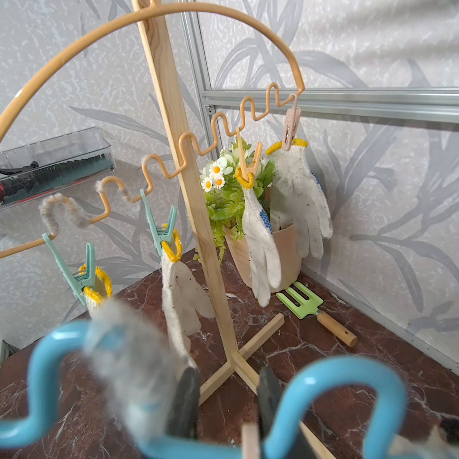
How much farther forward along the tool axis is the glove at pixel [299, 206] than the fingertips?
14.5 inches
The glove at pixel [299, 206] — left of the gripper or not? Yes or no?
No
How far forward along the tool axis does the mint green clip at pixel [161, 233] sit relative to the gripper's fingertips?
7.7 inches
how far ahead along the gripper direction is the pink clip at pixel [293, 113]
13.9 inches
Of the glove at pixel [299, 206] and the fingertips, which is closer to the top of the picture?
The glove at pixel [299, 206]
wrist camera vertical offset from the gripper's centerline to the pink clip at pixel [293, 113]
2.4 inches up
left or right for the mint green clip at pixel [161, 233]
Left
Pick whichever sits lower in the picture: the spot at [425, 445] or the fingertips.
The spot at [425, 445]
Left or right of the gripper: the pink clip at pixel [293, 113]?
Right
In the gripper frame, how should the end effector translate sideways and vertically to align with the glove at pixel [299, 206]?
5.0 inches right; 3.2 inches down
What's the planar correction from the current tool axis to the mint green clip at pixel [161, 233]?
2.9 inches left; 1.7 inches down
